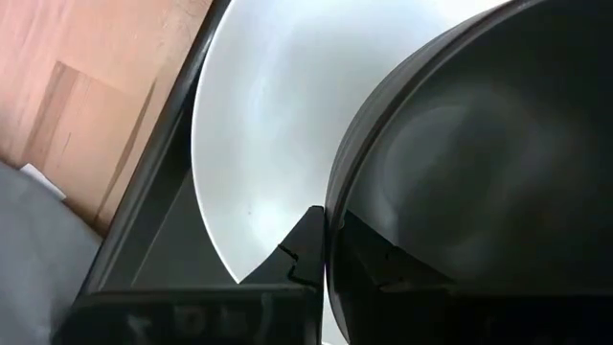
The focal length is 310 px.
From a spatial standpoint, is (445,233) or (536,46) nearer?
(536,46)

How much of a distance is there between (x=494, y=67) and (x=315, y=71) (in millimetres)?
80

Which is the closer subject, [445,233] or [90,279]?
[445,233]

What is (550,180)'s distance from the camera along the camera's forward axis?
0.128 m

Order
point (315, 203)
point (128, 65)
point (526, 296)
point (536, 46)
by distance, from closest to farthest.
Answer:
point (526, 296)
point (536, 46)
point (128, 65)
point (315, 203)

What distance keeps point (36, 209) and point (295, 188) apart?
146 millimetres

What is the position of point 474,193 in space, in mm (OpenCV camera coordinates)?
(73, 9, 134)

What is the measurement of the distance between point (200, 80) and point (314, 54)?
5.7 cm

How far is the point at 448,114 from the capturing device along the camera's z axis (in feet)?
0.408

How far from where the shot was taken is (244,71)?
14.5cm

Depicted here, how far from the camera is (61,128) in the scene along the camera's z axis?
0.528 feet

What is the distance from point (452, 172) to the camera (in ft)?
0.431

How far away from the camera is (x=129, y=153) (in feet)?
0.556

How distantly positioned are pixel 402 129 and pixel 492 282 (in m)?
0.078

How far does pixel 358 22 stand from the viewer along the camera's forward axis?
15.4 centimetres

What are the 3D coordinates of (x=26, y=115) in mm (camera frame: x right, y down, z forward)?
(-142, -29, 157)

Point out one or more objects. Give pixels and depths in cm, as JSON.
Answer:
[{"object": "bowl", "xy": [469, 163], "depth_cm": 13.1}, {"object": "plate", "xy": [269, 115], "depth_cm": 16.4}]

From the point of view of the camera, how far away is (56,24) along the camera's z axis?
14.6 cm
